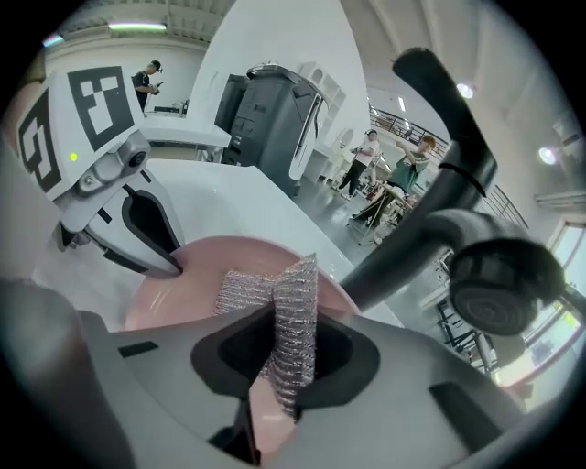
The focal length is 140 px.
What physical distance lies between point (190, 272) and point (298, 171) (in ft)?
4.358

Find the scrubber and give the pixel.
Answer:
(290, 321)

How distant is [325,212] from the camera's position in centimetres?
173.5

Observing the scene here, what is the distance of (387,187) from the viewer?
3.827ft

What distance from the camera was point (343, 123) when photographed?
2396mm

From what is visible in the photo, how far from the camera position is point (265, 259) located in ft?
0.398

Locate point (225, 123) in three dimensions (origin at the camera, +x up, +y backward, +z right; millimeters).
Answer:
(1124, -1070, -640)

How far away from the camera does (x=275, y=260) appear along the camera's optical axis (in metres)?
0.120

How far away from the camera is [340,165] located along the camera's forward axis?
3.127m

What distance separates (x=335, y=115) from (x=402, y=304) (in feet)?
10.452

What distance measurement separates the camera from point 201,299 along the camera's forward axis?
127 millimetres

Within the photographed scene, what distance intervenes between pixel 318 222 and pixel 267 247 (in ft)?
4.453

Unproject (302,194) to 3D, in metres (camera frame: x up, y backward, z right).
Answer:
(0.584, -1.875, 0.171)

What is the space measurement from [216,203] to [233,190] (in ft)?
0.162

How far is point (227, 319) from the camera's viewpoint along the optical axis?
74 mm

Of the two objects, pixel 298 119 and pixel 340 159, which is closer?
pixel 298 119

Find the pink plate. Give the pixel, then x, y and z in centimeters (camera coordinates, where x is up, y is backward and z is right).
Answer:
(197, 275), at (-4.2, -13.0, -10.0)

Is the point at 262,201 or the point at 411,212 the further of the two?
the point at 262,201

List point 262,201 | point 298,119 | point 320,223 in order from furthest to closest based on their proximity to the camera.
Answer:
point 320,223
point 298,119
point 262,201
